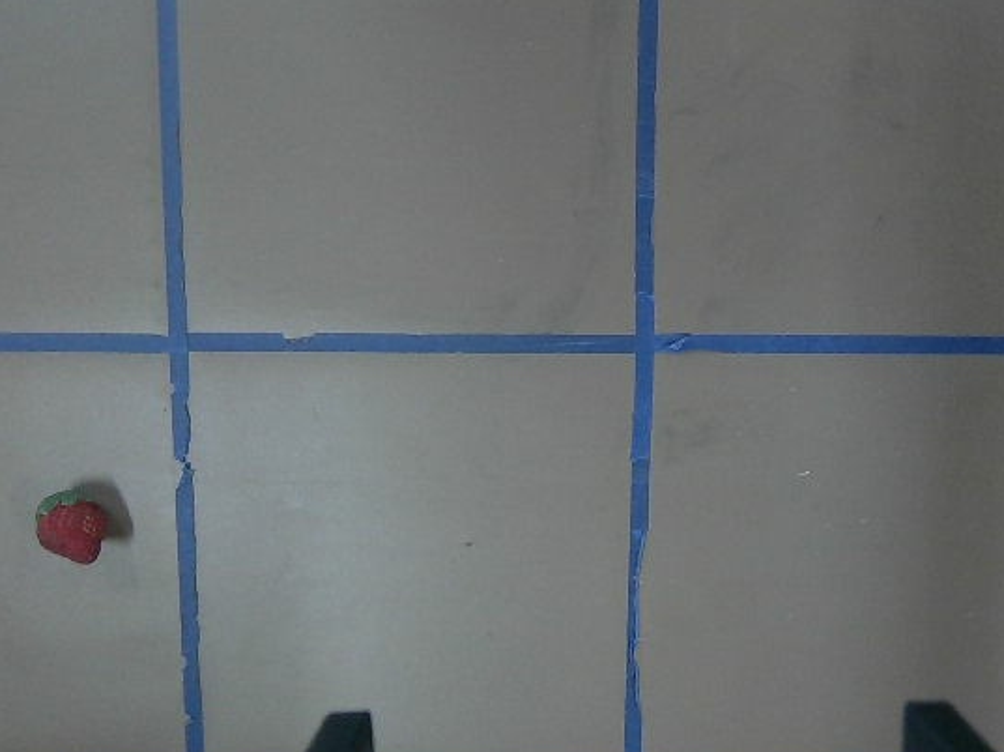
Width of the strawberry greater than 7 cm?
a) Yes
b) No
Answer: b
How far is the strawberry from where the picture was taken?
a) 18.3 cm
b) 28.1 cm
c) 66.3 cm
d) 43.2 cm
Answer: d
